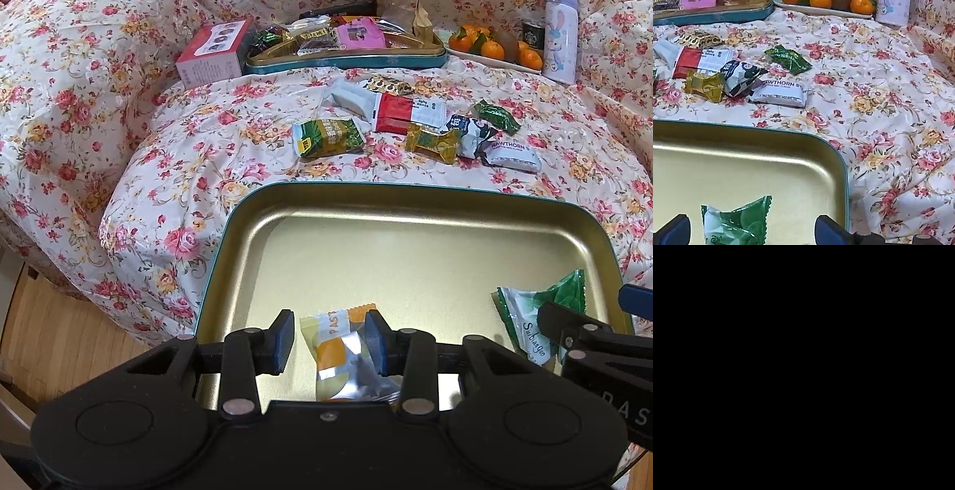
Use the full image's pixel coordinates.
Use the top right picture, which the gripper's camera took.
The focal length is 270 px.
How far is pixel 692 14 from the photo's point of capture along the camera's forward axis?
0.41 m

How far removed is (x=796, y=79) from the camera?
330mm

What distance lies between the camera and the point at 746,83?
29.3 centimetres

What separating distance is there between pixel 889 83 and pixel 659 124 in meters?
0.27

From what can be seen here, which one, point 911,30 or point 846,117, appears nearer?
point 846,117

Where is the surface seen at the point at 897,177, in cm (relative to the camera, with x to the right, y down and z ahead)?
(8.2, 4.5, 22.4)

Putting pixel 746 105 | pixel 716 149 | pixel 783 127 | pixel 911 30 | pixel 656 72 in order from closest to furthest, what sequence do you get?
pixel 716 149 < pixel 783 127 < pixel 746 105 < pixel 656 72 < pixel 911 30

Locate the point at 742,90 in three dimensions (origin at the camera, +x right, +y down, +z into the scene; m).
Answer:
(-0.067, -0.036, 0.294)

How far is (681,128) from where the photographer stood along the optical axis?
22.9 cm

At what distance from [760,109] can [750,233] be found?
0.15 m

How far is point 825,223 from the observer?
4.56 inches

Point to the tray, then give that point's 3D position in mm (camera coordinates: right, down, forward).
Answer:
(690,127), at (-100, 3, 227)

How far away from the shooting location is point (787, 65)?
342 millimetres

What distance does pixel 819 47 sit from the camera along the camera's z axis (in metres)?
0.39

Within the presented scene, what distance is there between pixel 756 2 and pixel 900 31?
25.9 centimetres

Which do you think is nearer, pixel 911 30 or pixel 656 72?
pixel 656 72

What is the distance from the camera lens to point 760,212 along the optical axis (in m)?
0.17

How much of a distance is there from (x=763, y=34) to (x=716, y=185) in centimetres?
26.5
